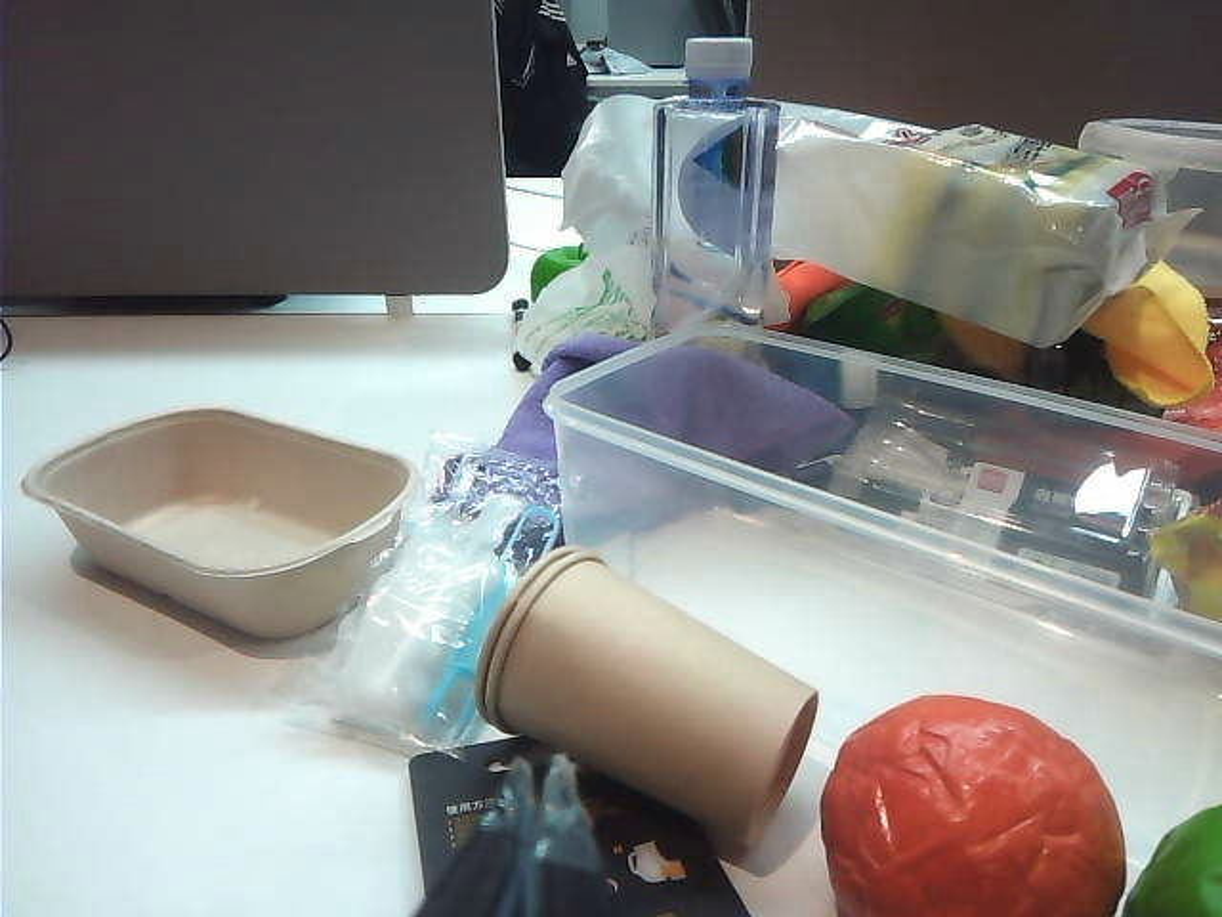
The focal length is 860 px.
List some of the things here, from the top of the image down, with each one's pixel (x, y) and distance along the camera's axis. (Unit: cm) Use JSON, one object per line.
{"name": "black monitor", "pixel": [1045, 69], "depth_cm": 68.9}
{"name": "clear plastic bottle", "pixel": [715, 144], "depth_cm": 41.8}
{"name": "black monitor", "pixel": [151, 149], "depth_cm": 71.1}
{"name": "white plastic package", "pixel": [1012, 235], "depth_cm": 40.0}
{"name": "yellow bell pepper", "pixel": [1154, 331], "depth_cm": 43.2}
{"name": "purple cloth", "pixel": [726, 404], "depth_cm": 45.3}
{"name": "purple cloth", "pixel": [529, 432], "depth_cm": 46.0}
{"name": "clear plastic packet", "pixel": [1064, 501], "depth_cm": 37.4}
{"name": "beige paper bowl", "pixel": [256, 526], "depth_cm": 46.1}
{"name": "clear plastic storage box", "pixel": [883, 532], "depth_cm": 26.6}
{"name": "brown paper cup", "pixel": [581, 660], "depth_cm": 28.1}
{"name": "clear plastic packet", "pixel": [400, 669], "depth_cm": 32.9}
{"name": "red tomato", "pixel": [938, 805], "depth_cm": 21.7}
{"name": "black card", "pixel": [657, 862], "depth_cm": 27.4}

